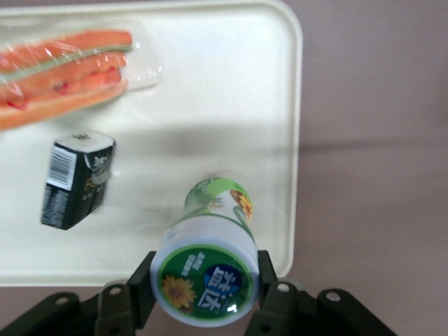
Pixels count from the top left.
Q: If a cloth is pulled across the picture starting from the left edge, which gets covered first: the green gum or the sandwich?
A: the sandwich
Q: If the arm picks up the sandwich and sets it down on the green gum, is its sideways motion in the image rightward?
A: yes
Q: If the photo is revealed on screen with a downward wipe, which of the sandwich or the green gum shows up first?
A: the sandwich
